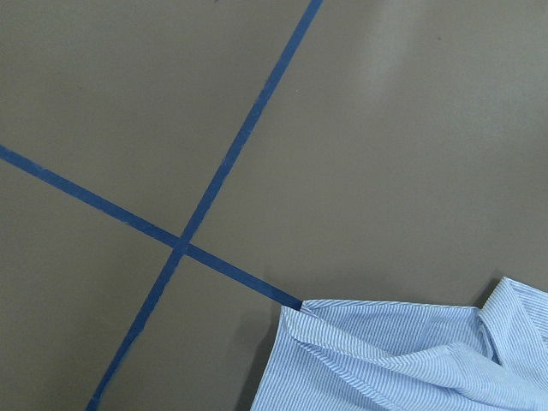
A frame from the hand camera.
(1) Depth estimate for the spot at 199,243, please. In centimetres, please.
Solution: Roughly 33.6 cm.
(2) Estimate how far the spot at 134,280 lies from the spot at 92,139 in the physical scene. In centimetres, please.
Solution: Roughly 12.5 cm.
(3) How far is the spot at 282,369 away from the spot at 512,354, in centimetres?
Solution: Roughly 20.1 cm.
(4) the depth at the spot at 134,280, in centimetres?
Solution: Roughly 32.8 cm.
